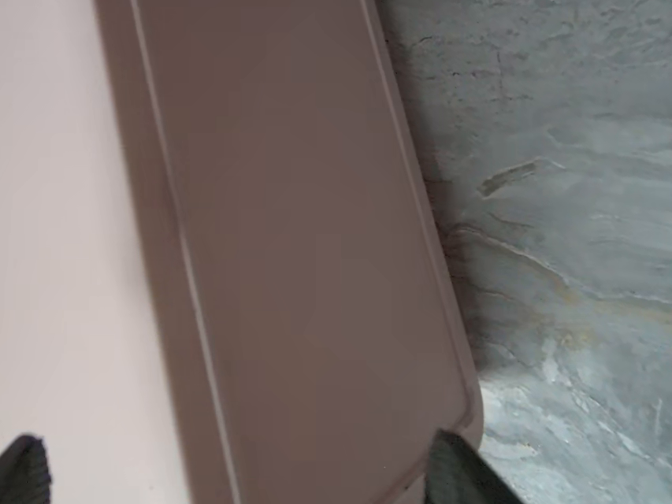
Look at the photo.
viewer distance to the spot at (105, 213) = 13 centimetres
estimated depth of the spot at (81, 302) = 14 centimetres
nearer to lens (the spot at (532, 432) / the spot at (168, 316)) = the spot at (168, 316)
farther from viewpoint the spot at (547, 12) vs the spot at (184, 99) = the spot at (547, 12)
